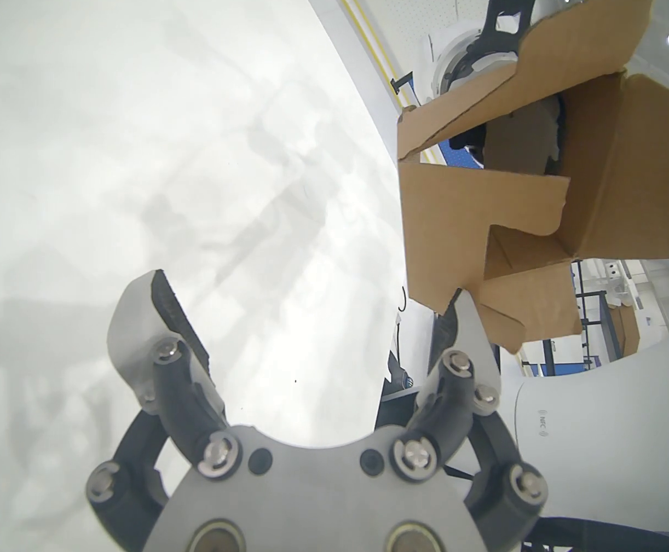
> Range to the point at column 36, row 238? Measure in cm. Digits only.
13.9
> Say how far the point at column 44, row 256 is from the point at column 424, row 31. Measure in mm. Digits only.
3018
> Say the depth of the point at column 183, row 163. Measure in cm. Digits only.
22.5
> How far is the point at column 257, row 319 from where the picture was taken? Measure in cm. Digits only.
26.0
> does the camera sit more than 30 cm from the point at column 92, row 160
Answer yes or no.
no
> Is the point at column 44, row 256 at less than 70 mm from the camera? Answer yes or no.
no
